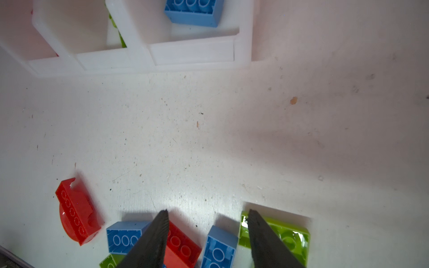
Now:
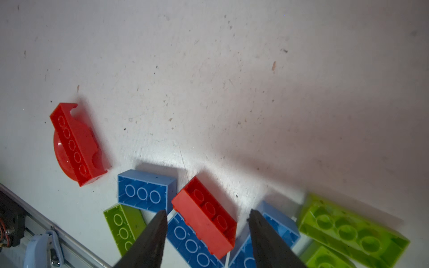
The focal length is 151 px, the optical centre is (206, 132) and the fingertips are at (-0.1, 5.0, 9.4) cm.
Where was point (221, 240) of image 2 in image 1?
[183, 266]
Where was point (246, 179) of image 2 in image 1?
[200, 210]
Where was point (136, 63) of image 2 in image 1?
[112, 139]
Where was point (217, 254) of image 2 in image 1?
out of view
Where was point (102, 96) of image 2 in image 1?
[92, 167]
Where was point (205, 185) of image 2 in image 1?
[173, 221]
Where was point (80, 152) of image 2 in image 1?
[78, 217]
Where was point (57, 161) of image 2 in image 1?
[63, 227]
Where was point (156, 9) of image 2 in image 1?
[120, 102]
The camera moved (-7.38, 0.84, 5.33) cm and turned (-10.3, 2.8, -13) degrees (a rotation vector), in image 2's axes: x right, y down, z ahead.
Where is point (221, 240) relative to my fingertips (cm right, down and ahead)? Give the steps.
Match in image 1: (183, 266)
Lens distortion: small
Corrected for the turn = (183, 266) rotated by (10.3, -2.8, 13) degrees = (155, 217)
Shift in x = 155 - 221 = -66 px
Pixels from centre = 155 - 206 = -51 px
Depth = (focal length × move right - pixels from centre × move ahead) / shift = (151 × (-7.38) - (-51) × 5.33) / (-66) = (-1114.38 - (-271.83)) / (-66) = -842.55 / (-66) = 12.8 cm
Right of the camera ≈ 1.3 cm
Down from the camera ≈ 8.6 cm
Offset = (right, down, depth) - fingertips = (1.3, 8.6, 12.8) - (-0.1, 5.0, 9.4) = (1.4, 3.6, 3.4) cm
Would the fingertips close on that exact spot? no
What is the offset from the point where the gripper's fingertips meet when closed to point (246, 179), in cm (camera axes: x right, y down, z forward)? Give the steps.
Match in image 1: (200, 210)
Lens distortion: small
Corrected for the turn = (200, 210) rotated by (10.3, -2.8, 13) degrees = (180, 175)
Shift in x = 180 - 246 = -66 px
Pixels from centre = 180 - 206 = -26 px
Depth = (focal length × move right - pixels from centre × move ahead) / shift = (151 × (-7.38) - (-26) × 5.33) / (-66) = (-1114.38 - (-138.58)) / (-66) = -975.8 / (-66) = 14.8 cm
Right of the camera ≈ 4.0 cm
Down from the camera ≈ 4.3 cm
Offset = (right, down, depth) - fingertips = (4.0, 4.3, 14.8) - (-0.1, 5.0, 9.4) = (4.1, -0.7, 5.4) cm
Would the fingertips close on that exact spot? no
